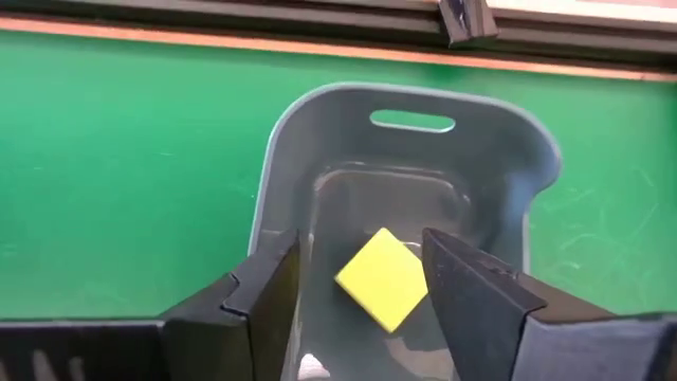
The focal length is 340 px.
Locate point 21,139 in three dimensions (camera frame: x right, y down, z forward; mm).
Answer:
(-176, -27, 191)

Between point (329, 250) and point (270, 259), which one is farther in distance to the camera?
point (329, 250)

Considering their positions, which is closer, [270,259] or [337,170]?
[270,259]

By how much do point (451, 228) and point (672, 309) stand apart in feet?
0.377

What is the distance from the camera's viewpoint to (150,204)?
0.603ft

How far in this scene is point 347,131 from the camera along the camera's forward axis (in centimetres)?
15.6

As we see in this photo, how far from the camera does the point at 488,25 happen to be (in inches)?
7.11

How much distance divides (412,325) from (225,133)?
0.140m

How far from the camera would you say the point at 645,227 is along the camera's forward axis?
0.583 feet

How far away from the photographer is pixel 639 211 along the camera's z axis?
18.0cm

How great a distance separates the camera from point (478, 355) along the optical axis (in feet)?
0.242

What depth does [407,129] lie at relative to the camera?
0.502ft

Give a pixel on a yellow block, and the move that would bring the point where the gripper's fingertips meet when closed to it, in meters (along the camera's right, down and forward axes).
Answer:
(383, 277), offset (0.009, 0.019, 0.035)

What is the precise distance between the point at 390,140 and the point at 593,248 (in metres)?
0.120

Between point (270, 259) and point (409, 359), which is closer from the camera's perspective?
point (270, 259)

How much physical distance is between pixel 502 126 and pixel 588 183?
0.080 meters

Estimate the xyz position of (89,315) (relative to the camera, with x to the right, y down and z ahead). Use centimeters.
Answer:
(-12.3, 6.4, 17.0)

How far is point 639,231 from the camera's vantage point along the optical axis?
0.178 m
